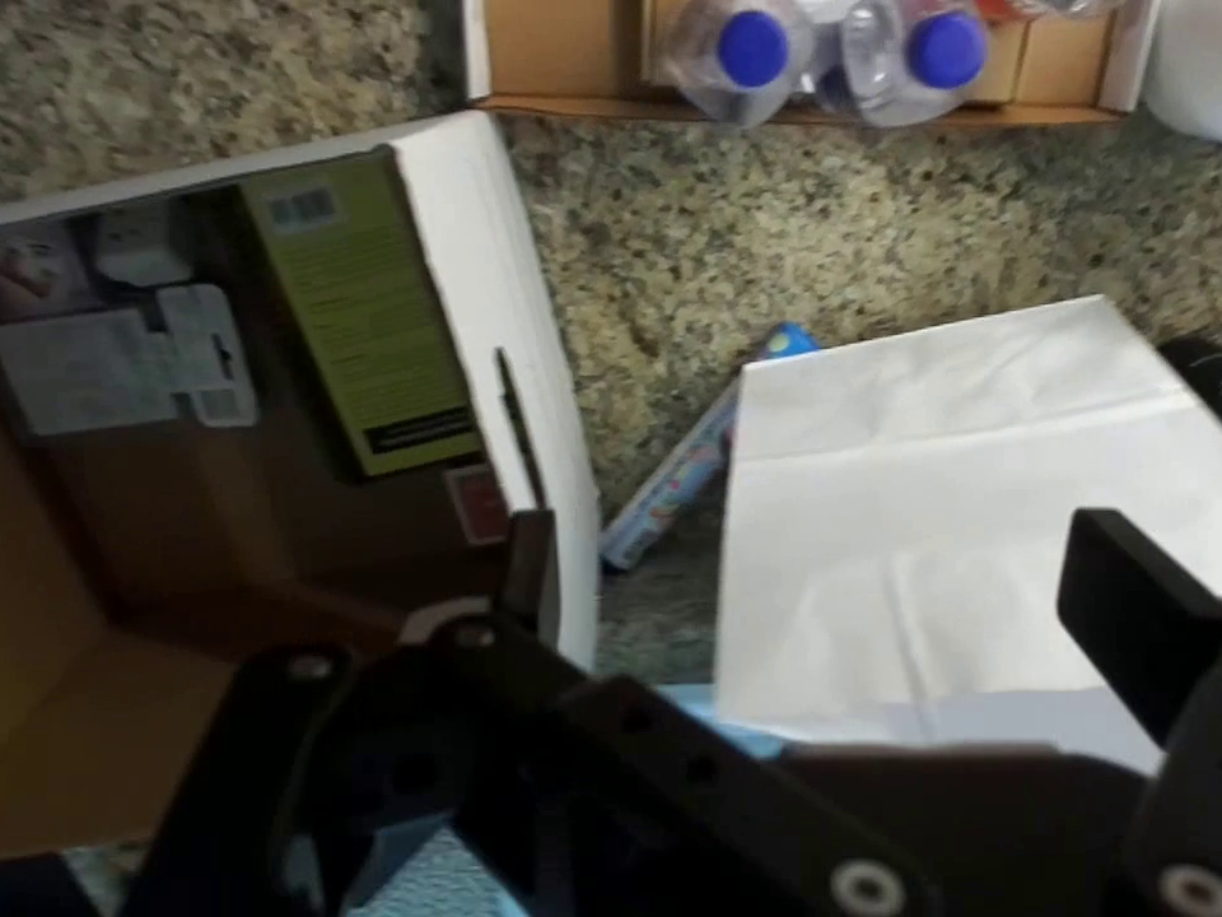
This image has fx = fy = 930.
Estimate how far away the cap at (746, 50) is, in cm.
39.3
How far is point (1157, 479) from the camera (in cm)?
40.2
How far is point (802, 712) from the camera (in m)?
0.332
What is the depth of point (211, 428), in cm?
67.8
